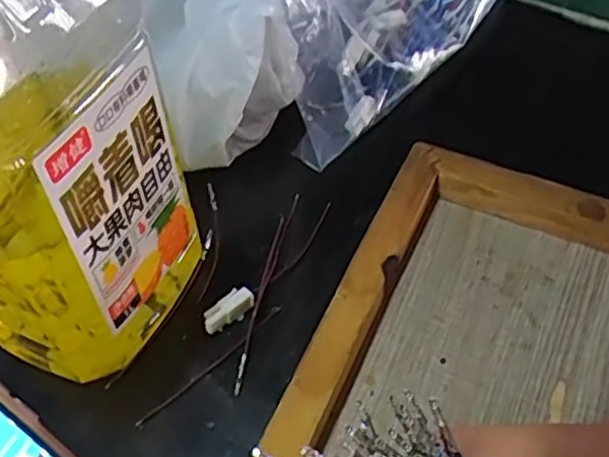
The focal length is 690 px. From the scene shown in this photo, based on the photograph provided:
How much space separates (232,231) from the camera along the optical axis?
0.366m

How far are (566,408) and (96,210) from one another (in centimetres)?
21.0

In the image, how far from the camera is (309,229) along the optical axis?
1.206 feet

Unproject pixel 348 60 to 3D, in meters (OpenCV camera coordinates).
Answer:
(0.029, -0.112, 0.457)

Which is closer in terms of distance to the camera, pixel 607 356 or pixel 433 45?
pixel 607 356

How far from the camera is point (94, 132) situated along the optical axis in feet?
0.735

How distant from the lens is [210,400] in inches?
12.01

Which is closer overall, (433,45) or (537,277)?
(537,277)

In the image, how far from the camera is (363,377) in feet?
1.008

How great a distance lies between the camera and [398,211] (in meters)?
0.347

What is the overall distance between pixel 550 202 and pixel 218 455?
0.202 m

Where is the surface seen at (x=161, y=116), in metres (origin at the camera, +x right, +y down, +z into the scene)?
(-0.054, -0.042, 0.261)

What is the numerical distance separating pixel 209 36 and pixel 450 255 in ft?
0.545

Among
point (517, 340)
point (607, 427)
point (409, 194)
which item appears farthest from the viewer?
point (409, 194)

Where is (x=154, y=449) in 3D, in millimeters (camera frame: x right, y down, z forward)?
(-64, 94, 294)

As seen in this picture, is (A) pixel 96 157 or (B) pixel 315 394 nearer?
(A) pixel 96 157

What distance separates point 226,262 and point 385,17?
0.233m

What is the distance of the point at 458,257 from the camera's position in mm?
349

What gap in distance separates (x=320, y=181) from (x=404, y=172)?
0.162ft

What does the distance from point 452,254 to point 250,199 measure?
0.374ft

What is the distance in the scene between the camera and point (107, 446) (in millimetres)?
295

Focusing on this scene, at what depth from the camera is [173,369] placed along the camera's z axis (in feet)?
1.038

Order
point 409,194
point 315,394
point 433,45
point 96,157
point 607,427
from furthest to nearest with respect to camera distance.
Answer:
point 433,45 → point 409,194 → point 315,394 → point 96,157 → point 607,427
